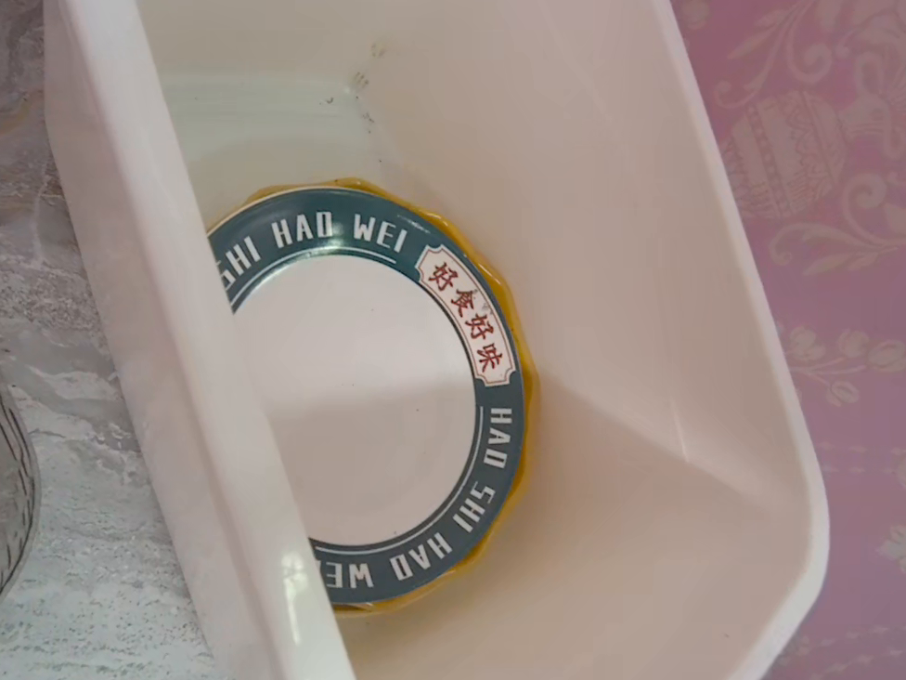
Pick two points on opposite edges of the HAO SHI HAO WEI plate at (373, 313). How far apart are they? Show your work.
Physical size ≈ 18.1 cm
Edge pixels: (327, 185), (459, 564)
Apparent size = √((459 - 327)² + (564 - 185)²) = 401 px
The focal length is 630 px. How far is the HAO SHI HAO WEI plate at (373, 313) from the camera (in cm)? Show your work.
Depth = focal length × physical size / apparent size = 630 × 18.1 / 401 = 28.4 cm
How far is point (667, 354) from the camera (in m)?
0.282
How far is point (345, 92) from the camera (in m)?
0.383
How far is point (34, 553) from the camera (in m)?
0.251
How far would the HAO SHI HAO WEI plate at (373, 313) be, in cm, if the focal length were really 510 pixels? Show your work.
Depth = focal length × physical size / apparent size = 510 × 18.1 / 401 = 23.0 cm
